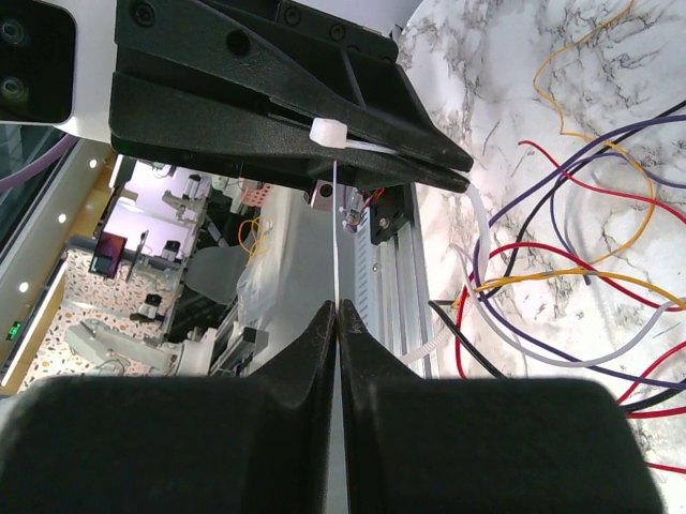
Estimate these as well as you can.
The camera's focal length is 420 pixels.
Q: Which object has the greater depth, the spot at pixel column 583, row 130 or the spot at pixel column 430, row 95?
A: the spot at pixel column 430, row 95
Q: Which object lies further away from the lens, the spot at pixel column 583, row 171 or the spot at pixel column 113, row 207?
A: the spot at pixel column 113, row 207
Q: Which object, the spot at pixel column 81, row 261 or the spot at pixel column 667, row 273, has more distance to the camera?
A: the spot at pixel column 81, row 261
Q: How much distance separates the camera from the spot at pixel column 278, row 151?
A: approximately 131mm
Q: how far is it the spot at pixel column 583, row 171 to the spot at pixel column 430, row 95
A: approximately 272mm
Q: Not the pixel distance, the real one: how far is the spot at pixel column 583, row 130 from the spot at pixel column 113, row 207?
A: approximately 4031mm
